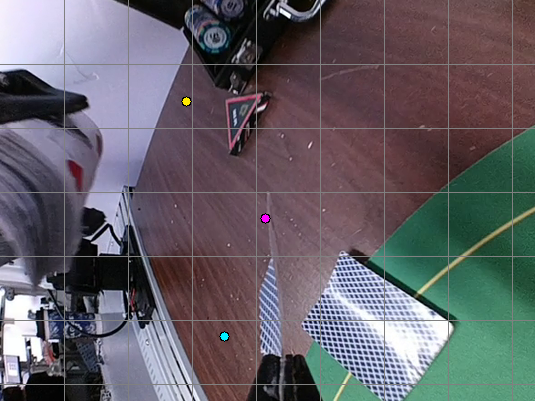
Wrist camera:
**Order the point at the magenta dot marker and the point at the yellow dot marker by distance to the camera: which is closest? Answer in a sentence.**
The point at the magenta dot marker and the point at the yellow dot marker differ in depth, and the closer of them is the point at the magenta dot marker.

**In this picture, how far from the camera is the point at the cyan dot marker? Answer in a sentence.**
As far as I can tell, the point at the cyan dot marker is 0.283 m from the camera.

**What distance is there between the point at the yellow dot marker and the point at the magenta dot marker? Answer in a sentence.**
In the real scene, the point at the yellow dot marker and the point at the magenta dot marker are separated by 0.263 m, point to point.

